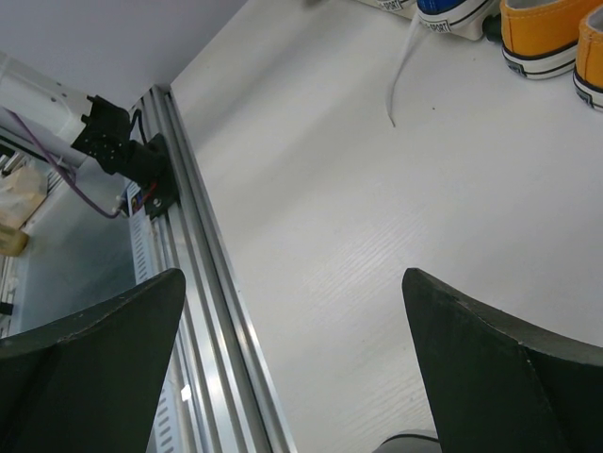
Query: In three-dimensional space, how far apart are the spot at pixel (558,386) and the spot at pixel (229,356), in mm?
Result: Around 385 millimeters.
Query: ok so the spot at pixel (45,391) and the spot at pixel (229,356), which one is further away from the camera in this shot
Result: Looks like the spot at pixel (229,356).
Query: Please give distance of the spot at pixel (260,242) from the spot at pixel (466,21). Use mm.
Result: I get 317 millimeters.
Query: What's the distance from my viewpoint to the spot at pixel (466,21), in mm?
Result: Estimated at 356 millimeters.
Query: Does the spot at pixel (558,386) or the spot at pixel (272,336) sit farther from the camera?
Result: The spot at pixel (272,336), it's more distant.
